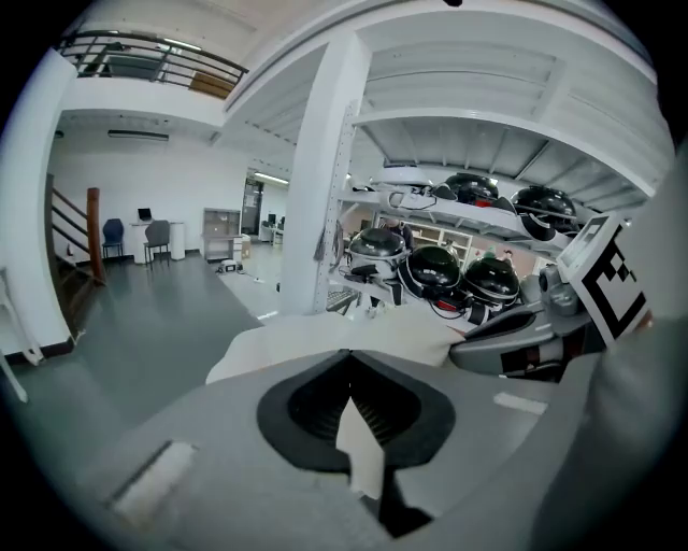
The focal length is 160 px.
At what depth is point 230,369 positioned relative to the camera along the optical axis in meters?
0.588

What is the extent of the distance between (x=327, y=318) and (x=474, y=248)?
17.713 feet

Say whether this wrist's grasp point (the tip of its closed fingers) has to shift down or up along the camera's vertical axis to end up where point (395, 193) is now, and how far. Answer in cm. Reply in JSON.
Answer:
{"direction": "up", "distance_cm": 37.3}

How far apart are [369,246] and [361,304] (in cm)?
78.3

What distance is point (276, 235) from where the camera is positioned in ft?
15.666

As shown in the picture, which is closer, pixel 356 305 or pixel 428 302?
pixel 428 302

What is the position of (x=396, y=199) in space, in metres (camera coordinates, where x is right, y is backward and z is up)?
(0.190, -0.587, 0.284)

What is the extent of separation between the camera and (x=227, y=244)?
3.269 metres

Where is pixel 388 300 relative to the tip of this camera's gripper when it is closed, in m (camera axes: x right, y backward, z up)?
(0.175, -0.593, -0.072)

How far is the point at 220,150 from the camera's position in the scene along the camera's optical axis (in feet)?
7.893

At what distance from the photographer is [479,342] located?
0.117 metres

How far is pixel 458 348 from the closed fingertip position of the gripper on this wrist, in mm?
105

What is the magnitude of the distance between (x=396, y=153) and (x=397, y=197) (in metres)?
0.661

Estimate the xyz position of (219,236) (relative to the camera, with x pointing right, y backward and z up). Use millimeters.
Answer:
(-2819, -3015, 805)

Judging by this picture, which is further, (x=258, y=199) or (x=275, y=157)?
(x=258, y=199)

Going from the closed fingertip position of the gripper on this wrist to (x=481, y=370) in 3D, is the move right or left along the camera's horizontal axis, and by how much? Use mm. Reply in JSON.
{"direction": "right", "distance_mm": 112}

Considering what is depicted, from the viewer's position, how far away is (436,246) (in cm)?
79.4

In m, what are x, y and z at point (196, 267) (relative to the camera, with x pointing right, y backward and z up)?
(-2.594, -2.198, 0.088)

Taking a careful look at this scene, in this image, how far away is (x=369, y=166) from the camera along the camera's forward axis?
122.86 inches

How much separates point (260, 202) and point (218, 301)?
4017 mm

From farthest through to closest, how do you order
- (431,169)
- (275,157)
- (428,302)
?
(275,157) → (431,169) → (428,302)

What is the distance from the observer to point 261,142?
8.468ft

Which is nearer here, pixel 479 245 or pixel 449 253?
pixel 449 253

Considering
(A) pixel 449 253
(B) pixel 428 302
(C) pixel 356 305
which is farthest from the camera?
(C) pixel 356 305

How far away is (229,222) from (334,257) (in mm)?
3670

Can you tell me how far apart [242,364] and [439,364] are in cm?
83.3

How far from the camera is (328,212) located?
81.8cm
